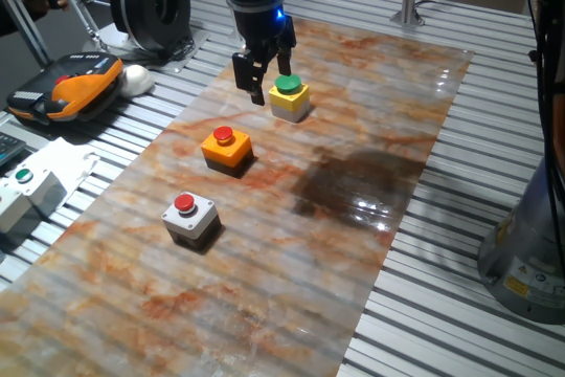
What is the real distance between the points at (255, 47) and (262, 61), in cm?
2.8
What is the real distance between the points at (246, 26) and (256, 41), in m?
0.03
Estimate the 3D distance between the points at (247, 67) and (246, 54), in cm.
1.9
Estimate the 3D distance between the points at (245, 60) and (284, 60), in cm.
13.0
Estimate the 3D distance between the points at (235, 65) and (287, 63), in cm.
12.8
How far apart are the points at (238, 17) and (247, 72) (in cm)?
8.1
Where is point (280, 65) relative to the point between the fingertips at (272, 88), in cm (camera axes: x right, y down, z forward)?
1.3, -4.3, 1.3
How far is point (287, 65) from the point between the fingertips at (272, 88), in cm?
4.9
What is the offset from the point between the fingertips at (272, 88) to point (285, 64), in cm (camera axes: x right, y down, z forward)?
2.1, -4.4, 0.7
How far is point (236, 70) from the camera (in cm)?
74.3
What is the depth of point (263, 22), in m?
0.71
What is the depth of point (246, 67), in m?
0.73
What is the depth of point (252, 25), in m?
0.71
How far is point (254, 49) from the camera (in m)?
0.74
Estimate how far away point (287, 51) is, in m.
0.82
